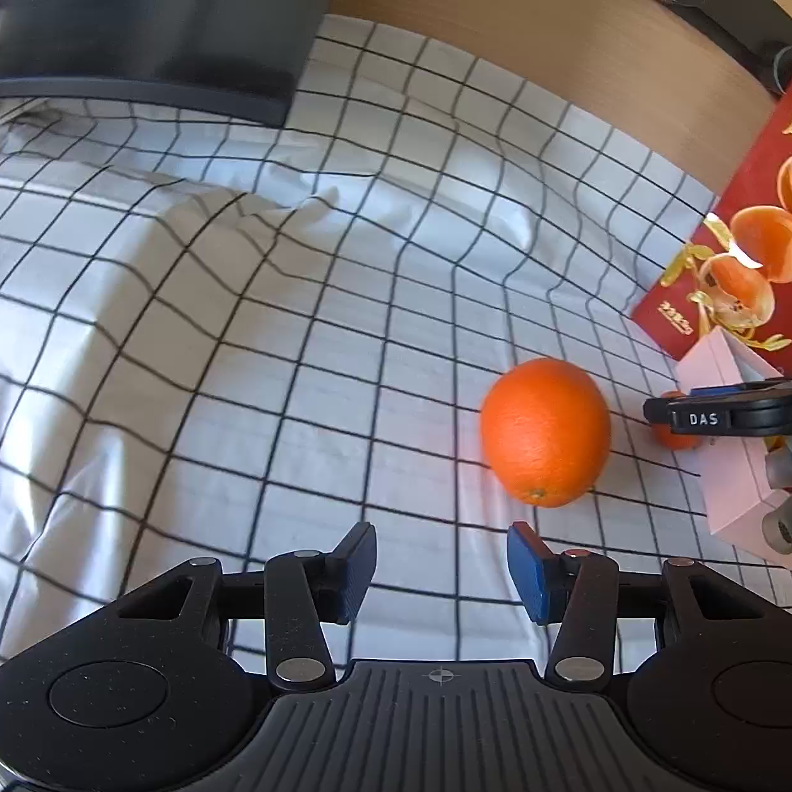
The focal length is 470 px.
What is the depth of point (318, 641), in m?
0.07
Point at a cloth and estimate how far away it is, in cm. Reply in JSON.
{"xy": [221, 338], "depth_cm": 24.5}
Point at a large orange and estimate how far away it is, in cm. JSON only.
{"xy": [545, 418], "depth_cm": 21.8}
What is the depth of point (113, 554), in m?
0.15
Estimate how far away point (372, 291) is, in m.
0.32
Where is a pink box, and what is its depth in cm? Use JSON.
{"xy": [739, 496], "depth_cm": 29.1}
